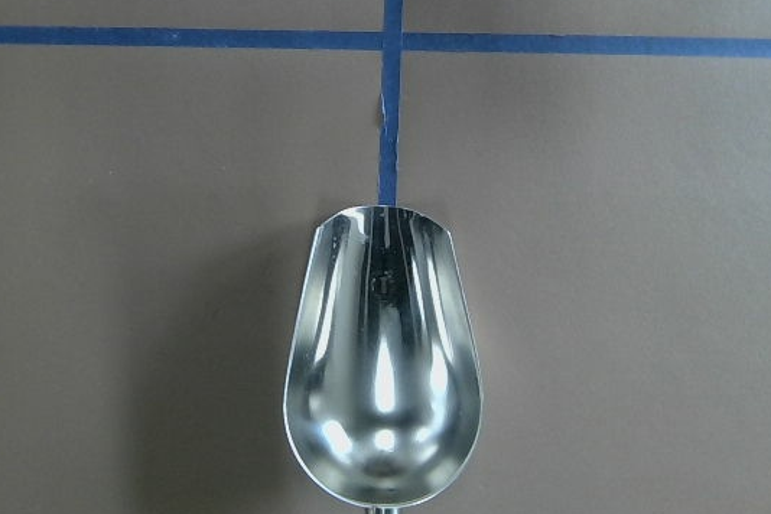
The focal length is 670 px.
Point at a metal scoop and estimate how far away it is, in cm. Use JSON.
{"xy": [383, 383], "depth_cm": 33.6}
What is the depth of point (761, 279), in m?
0.36
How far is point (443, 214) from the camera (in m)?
0.36
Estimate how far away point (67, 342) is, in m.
0.37
